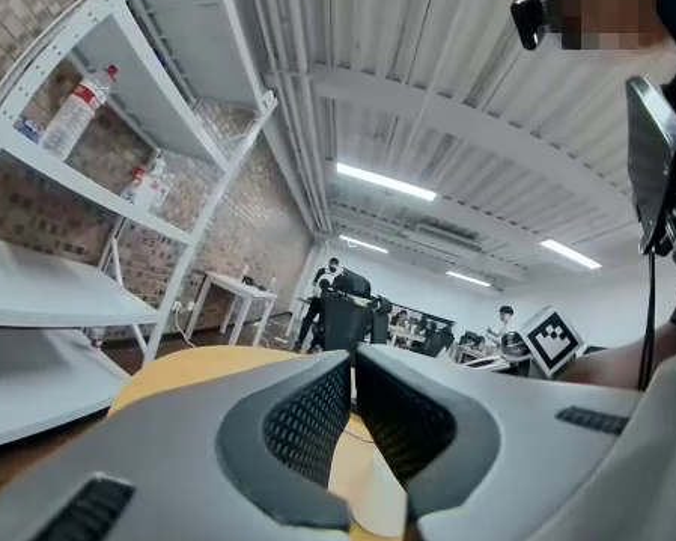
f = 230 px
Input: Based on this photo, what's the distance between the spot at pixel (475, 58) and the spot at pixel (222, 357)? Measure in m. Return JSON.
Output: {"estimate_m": 2.32}
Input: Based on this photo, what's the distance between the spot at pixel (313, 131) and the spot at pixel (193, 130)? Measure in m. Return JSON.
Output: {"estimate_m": 1.69}
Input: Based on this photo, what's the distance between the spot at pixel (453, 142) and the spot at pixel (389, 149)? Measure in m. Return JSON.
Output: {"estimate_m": 0.83}
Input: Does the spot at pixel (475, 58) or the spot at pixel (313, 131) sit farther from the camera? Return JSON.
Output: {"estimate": "spot at pixel (313, 131)"}
